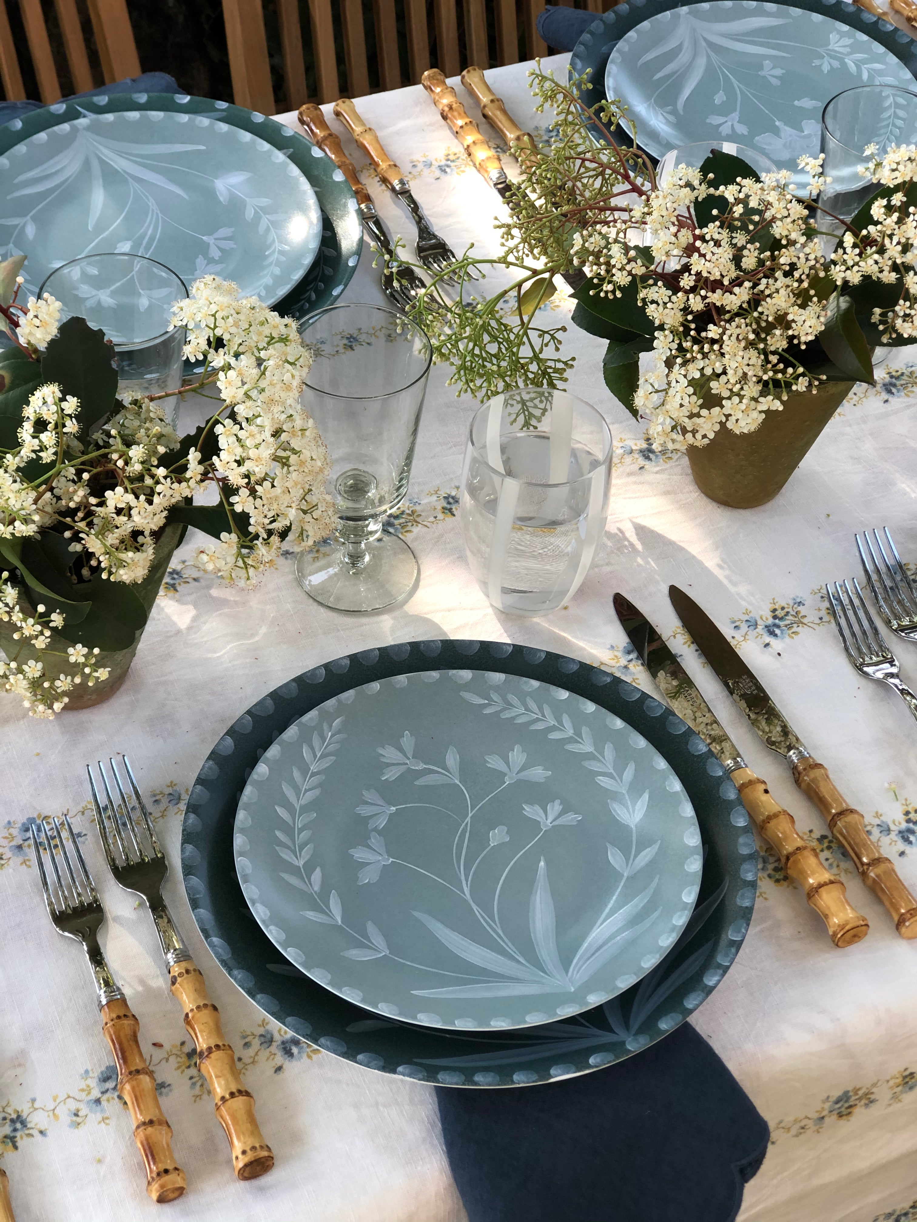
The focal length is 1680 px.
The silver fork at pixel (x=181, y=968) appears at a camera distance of 76.2 centimeters.
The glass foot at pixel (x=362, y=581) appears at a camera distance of 93.1 centimeters.
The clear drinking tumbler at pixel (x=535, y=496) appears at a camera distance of 87.3 centimeters.
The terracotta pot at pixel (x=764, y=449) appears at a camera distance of 93.1 centimeters.
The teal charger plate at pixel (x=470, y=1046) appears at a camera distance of 73.7 centimeters.
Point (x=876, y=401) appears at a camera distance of 104.8 centimeters.
